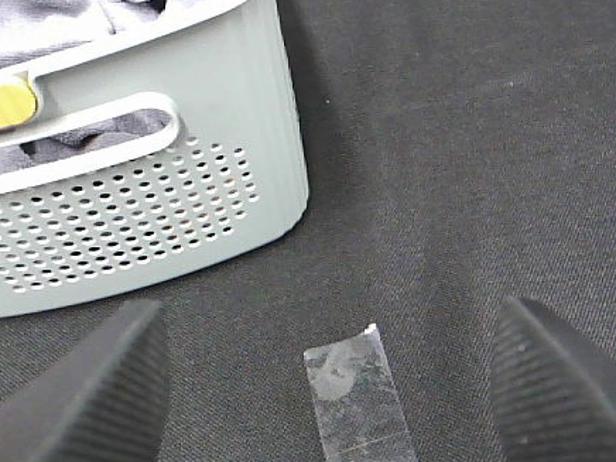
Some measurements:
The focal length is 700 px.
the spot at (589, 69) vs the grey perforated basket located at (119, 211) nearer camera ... The grey perforated basket located at (119, 211).
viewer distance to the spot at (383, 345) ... 39.6 cm.
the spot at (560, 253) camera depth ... 41.3 cm.
